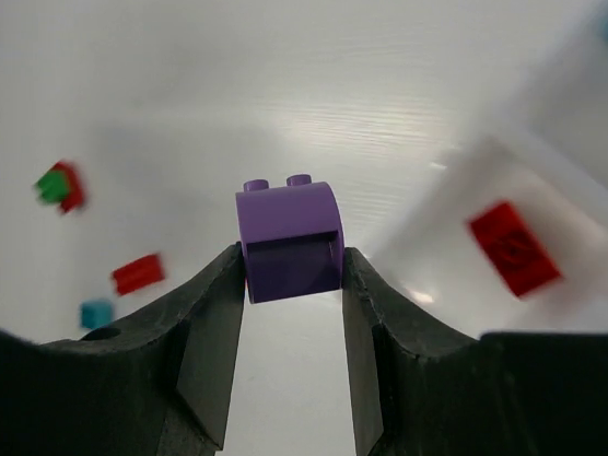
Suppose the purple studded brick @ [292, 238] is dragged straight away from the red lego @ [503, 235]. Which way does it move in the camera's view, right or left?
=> left
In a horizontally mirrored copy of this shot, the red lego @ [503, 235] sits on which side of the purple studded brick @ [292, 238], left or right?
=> left
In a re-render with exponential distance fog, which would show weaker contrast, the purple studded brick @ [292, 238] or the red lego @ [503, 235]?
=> the red lego
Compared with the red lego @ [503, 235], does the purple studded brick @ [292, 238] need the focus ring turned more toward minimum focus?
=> yes
